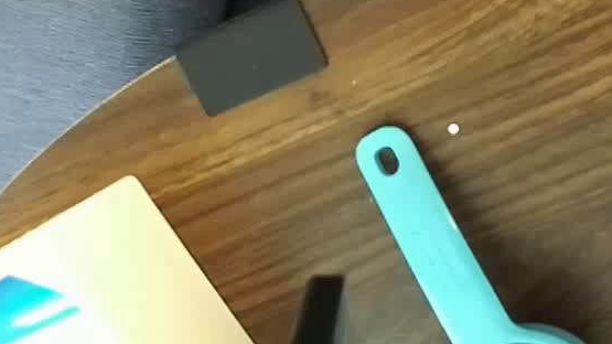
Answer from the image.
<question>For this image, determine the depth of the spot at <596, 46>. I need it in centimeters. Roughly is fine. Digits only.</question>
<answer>26</answer>
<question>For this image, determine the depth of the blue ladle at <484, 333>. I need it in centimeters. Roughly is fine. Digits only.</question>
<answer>27</answer>
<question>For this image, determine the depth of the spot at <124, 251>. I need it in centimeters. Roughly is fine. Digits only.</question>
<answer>29</answer>
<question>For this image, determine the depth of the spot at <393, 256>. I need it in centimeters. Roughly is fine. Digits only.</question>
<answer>31</answer>
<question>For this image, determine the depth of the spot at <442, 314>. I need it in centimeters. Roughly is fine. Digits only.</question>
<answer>28</answer>
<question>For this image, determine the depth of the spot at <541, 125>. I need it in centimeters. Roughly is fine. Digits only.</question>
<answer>27</answer>
